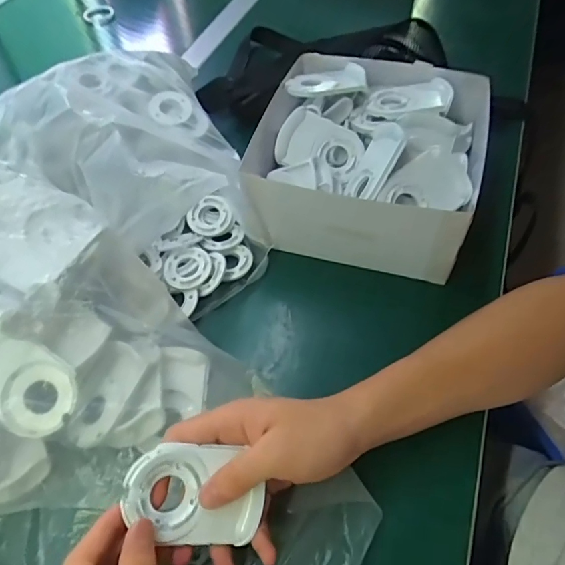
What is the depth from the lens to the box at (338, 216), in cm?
46.2
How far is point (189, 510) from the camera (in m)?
0.278
